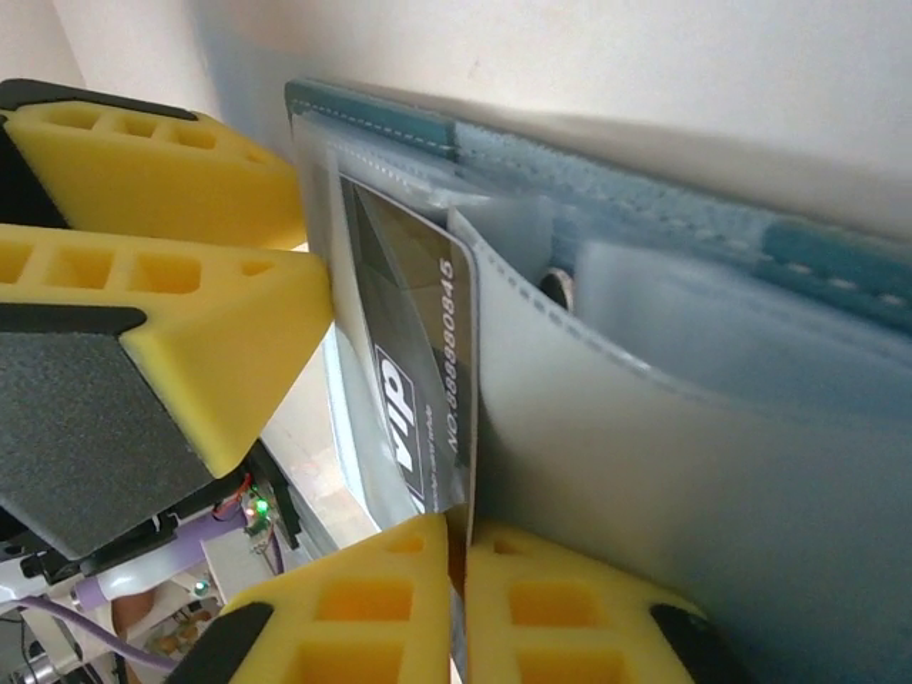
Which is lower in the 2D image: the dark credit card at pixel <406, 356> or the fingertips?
The fingertips
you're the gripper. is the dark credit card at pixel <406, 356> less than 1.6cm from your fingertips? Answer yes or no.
No
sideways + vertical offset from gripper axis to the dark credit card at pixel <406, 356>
0.9cm to the left, 3.0cm up
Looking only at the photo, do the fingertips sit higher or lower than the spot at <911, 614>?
Higher
